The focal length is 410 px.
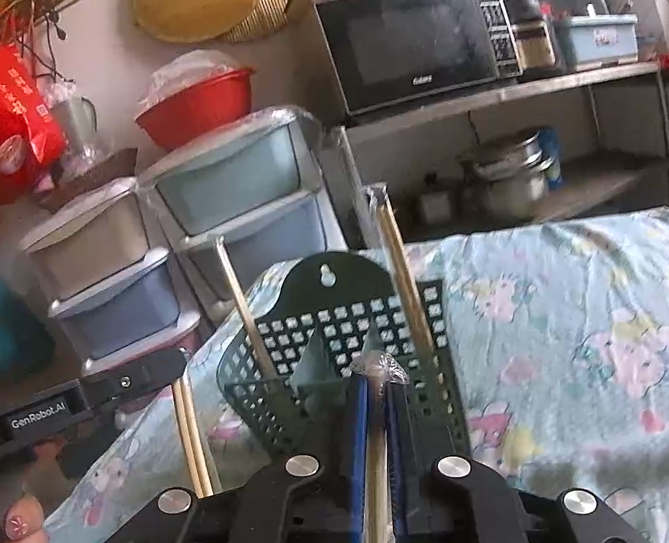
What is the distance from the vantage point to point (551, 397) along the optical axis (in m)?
0.294

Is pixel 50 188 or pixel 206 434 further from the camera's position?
pixel 50 188

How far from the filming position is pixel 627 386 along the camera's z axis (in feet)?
0.863

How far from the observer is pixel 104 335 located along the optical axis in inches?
32.79

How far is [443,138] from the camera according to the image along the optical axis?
1.219 meters

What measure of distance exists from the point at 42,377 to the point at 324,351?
118.0 cm

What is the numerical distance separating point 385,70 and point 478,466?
84.6cm

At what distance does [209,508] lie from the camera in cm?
6.8

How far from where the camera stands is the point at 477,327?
16.67 inches

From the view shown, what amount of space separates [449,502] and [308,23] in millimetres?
927

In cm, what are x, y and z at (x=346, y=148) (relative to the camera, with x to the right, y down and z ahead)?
(2.0, -24.0, 77.2)

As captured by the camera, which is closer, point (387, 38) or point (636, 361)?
point (636, 361)

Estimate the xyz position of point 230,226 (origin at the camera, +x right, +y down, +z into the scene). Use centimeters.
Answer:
(-21.1, -9.0, 80.6)

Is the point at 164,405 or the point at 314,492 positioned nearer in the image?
the point at 314,492

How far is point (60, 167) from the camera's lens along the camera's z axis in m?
0.908

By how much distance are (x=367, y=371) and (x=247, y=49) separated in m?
1.134

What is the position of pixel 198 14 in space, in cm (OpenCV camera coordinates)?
(-38.7, -69.9, 91.1)

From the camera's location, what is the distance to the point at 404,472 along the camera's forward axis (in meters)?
0.075

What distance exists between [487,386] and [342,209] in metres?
0.675

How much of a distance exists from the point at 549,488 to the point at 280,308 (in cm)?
25.2

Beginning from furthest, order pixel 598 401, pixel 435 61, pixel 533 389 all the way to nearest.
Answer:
pixel 435 61 > pixel 533 389 > pixel 598 401

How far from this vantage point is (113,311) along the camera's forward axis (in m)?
0.813

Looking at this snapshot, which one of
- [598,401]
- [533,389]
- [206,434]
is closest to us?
[598,401]
